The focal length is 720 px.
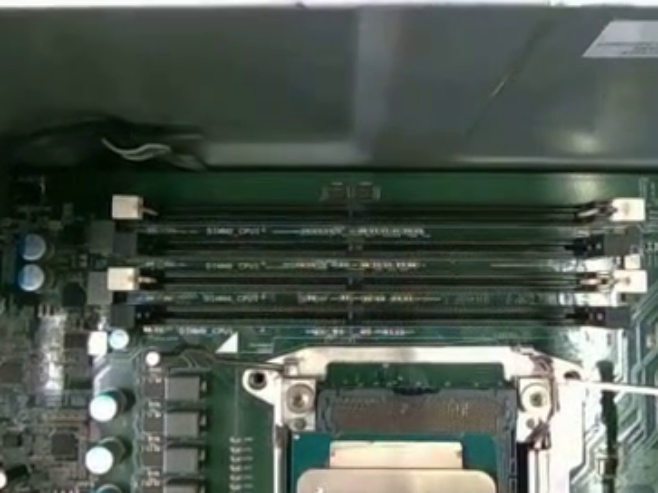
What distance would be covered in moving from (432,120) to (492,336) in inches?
3.09

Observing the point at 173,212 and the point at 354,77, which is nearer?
the point at 354,77

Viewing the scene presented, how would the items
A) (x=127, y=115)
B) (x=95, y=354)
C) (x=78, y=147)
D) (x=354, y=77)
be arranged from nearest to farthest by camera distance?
(x=354, y=77)
(x=127, y=115)
(x=78, y=147)
(x=95, y=354)

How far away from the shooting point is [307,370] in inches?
8.47

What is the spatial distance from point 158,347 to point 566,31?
0.502 feet

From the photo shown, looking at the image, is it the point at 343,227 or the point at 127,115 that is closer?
the point at 127,115

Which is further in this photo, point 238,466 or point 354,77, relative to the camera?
point 238,466

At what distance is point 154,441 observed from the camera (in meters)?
0.215

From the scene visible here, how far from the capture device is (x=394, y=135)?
0.600 feet

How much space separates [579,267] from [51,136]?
15.1 centimetres

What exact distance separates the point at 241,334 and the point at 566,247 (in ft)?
0.331

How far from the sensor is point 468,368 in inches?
8.45

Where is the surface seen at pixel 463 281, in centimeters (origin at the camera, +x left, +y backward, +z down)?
(-4.0, -21.6, 1.1)

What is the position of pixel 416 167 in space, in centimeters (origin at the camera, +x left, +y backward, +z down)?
(-2.7, -22.2, -2.4)

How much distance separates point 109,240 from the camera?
0.214 m

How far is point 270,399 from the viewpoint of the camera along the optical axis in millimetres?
214

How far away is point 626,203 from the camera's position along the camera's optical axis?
20.1cm

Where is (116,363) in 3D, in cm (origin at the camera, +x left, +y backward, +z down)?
(6.4, -21.8, 3.5)

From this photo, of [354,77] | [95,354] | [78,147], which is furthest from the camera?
[95,354]

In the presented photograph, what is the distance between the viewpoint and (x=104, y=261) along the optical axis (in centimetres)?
21.9

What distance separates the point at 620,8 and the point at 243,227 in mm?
157

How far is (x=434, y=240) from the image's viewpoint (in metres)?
0.217

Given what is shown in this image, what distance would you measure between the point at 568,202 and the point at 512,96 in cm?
8.2
